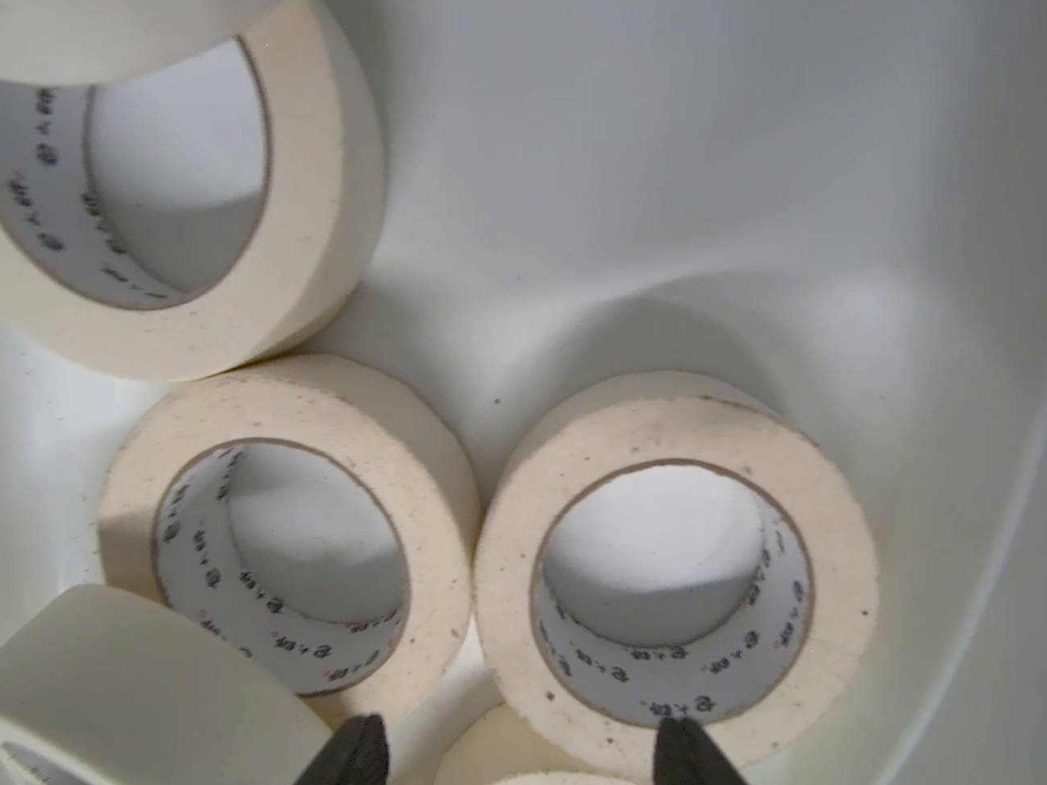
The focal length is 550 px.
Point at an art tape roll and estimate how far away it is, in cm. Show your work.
Location: (757, 676)
Edge pixels: (507, 465), (832, 700)
Size in the image = sqrt((832 - 507)**2 + (700 - 465)**2) = 401 px
Actual size ~ 12.0 cm
Depth = focal length * actual size / size in the image = 550 * 12.0 / 401 = 16.5 cm
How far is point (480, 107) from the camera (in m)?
0.164
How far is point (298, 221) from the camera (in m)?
0.145
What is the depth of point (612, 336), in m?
0.178
